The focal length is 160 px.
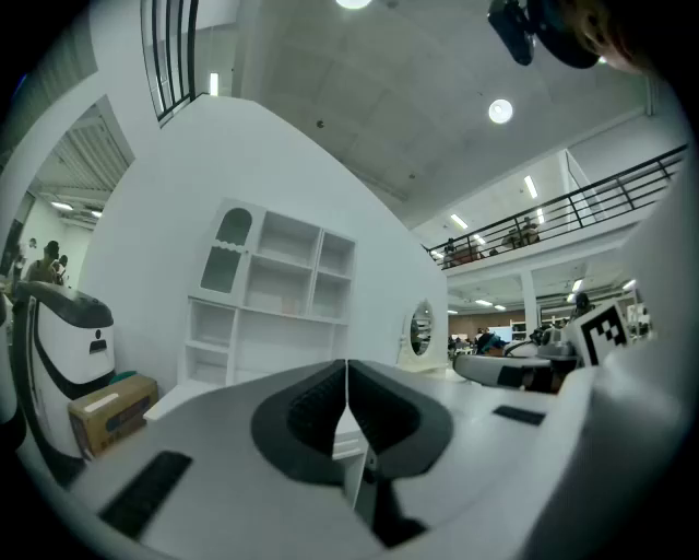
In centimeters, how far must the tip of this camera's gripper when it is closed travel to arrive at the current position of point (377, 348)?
147.5

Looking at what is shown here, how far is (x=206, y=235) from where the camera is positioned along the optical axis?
76.5cm

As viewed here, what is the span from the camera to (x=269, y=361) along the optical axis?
102.8 cm

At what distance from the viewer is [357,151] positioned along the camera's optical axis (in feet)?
12.995

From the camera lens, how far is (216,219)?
0.803m

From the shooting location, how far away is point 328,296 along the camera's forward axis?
1.320m

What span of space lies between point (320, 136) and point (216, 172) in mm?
3841

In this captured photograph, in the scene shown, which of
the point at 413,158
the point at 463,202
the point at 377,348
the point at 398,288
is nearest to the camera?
the point at 377,348

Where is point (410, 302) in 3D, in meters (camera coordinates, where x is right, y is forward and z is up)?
(0.697, 1.764, -0.248)

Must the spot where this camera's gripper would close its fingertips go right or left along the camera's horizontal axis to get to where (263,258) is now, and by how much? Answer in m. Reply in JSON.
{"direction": "left", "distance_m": 0.519}

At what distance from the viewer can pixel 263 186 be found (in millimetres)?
1193

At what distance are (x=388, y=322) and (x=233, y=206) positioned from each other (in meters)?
1.581

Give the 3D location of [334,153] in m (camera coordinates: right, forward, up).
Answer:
(-0.369, 4.030, 3.626)

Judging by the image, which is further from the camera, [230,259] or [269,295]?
[269,295]

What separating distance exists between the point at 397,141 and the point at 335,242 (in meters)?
4.381

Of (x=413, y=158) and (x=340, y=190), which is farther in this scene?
(x=413, y=158)

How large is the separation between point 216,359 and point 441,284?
262.0cm

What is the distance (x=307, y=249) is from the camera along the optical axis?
130.9 cm

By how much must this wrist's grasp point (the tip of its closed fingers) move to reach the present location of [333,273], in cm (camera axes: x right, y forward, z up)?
(-10.3, 100.3, 9.6)

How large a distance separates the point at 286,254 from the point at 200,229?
2.205ft

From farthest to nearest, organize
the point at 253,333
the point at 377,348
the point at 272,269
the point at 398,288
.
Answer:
the point at 398,288 → the point at 377,348 → the point at 272,269 → the point at 253,333

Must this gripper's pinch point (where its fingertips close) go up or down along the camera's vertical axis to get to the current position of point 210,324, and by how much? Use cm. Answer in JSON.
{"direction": "down", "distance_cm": 23.9}

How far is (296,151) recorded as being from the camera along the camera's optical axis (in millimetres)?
1427

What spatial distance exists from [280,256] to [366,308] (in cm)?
85.5

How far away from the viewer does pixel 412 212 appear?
5440 millimetres

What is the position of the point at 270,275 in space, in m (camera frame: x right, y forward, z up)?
(-0.566, 1.139, 0.038)

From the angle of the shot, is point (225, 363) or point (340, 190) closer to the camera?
point (225, 363)
